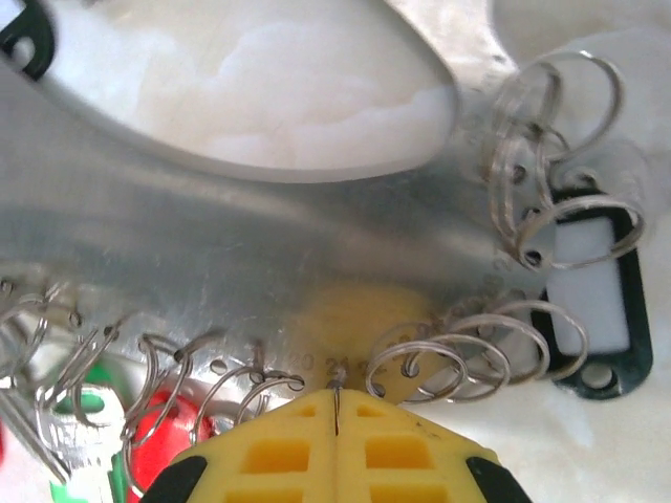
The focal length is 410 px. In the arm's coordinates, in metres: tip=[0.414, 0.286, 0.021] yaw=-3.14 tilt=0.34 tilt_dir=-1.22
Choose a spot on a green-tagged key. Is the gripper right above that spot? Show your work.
Green-tagged key: pixel (99, 376)
Going straight down, the gripper lands at: (342, 394)
Gap right in the picture ~ -0.065 m
Gap up in the picture ~ 0.001 m
Picture right, in the arm's axes = (cos(yaw), sin(yaw)) = (cos(-3.14), sin(-3.14)) = (-1.000, -0.002)
Picture up, in the arm's axes = (-sin(yaw), cos(yaw)) = (0.002, -1.000)
Move = gap right * picture right + gap up * picture up = -0.065 * (-1.000, -0.002) + 0.001 * (0.002, -1.000) = (0.065, -0.001) m
New position = tip + move = (0.414, 0.286) + (0.065, -0.001) = (0.479, 0.285) m
Length of the move = sqrt(0.065**2 + (-0.001)**2) = 0.065 m
Lined up (within 0.02 m)? 0.065 >= 0.02, so no
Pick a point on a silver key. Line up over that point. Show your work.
Silver key: pixel (87, 447)
Going straight down, the gripper lands at: (342, 394)
Gap right in the picture ~ -0.070 m
Gap up in the picture ~ -0.020 m
Picture right, in the arm's axes = (cos(yaw), sin(yaw)) = (cos(-3.14), sin(-3.14)) = (-1.000, -0.002)
Picture up, in the arm's axes = (-sin(yaw), cos(yaw)) = (0.002, -1.000)
Move = gap right * picture right + gap up * picture up = -0.070 * (-1.000, -0.002) + (-0.020) * (0.002, -1.000) = (0.070, 0.020) m
New position = tip + move = (0.414, 0.286) + (0.070, 0.020) = (0.484, 0.306) m
Length of the move = sqrt(0.070**2 + 0.020**2) = 0.073 m
Already lined up (within 0.02 m)? 0.073 >= 0.02, so no
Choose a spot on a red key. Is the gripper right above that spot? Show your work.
Red key: pixel (169, 440)
Going straight down, the gripper lands at: (342, 394)
Gap right in the picture ~ -0.046 m
Gap up in the picture ~ -0.016 m
Picture right, in the arm's axes = (cos(yaw), sin(yaw)) = (cos(-3.14), sin(-3.14)) = (-1.000, -0.002)
Picture up, in the arm's axes = (-sin(yaw), cos(yaw)) = (0.002, -1.000)
Move = gap right * picture right + gap up * picture up = -0.046 * (-1.000, -0.002) + (-0.016) * (0.002, -1.000) = (0.046, 0.016) m
New position = tip + move = (0.414, 0.286) + (0.046, 0.016) = (0.460, 0.302) m
Length of the move = sqrt(0.046**2 + 0.016**2) = 0.049 m
Lined up (within 0.02 m)? 0.049 >= 0.02, so no
